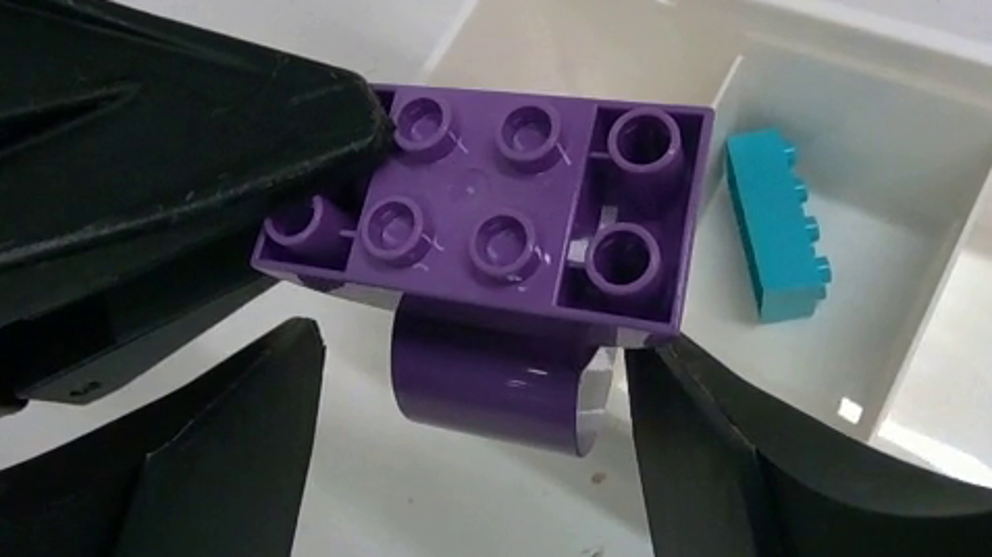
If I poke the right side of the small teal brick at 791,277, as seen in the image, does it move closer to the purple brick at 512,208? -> Yes.
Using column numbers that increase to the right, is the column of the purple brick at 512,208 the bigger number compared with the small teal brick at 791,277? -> No.
